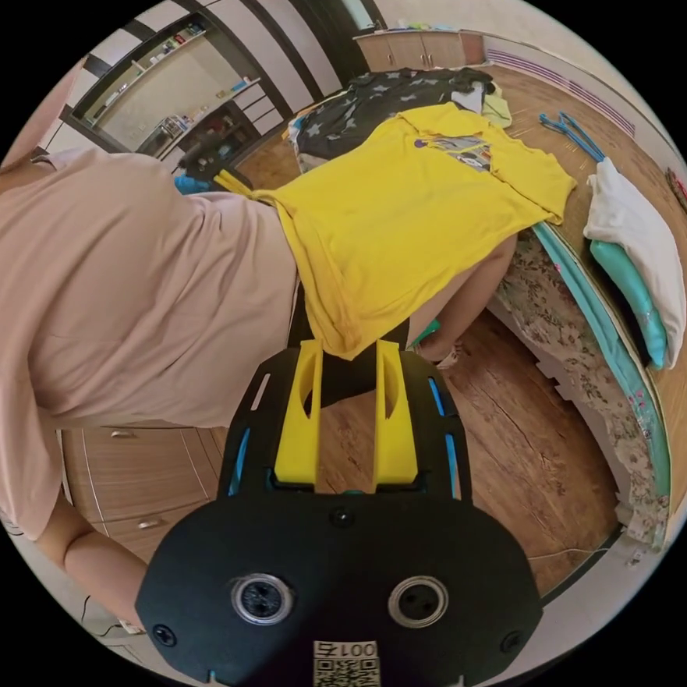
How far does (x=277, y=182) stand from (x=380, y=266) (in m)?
1.943

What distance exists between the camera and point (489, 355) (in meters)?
0.756

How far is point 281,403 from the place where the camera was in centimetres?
7.9

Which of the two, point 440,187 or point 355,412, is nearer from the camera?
point 440,187

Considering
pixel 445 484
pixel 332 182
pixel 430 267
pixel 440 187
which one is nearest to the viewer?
pixel 445 484

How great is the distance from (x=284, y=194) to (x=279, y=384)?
413 mm

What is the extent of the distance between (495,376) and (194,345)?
0.929 metres

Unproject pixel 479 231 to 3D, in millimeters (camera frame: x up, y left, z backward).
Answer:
(164, -200, -262)

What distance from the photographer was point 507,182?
283 mm

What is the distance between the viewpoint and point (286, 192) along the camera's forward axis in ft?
1.178

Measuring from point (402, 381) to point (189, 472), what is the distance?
4.423 ft

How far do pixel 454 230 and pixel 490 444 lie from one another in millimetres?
797

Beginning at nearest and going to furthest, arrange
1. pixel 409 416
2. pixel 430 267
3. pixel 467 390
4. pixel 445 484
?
pixel 445 484 < pixel 409 416 < pixel 430 267 < pixel 467 390

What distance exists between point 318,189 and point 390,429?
1.461 ft

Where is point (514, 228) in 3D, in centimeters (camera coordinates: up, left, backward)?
(18.5, -27.8, -26.1)

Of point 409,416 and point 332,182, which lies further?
point 332,182

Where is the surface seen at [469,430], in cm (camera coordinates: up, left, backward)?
(-32.9, -48.1, -72.0)

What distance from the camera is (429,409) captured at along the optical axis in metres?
0.077

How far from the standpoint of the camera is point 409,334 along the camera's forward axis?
315mm

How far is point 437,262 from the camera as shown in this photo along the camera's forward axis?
0.254 metres

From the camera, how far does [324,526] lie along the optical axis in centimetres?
4.1

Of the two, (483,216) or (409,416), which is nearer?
(409,416)

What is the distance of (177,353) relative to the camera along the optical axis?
0.565 ft
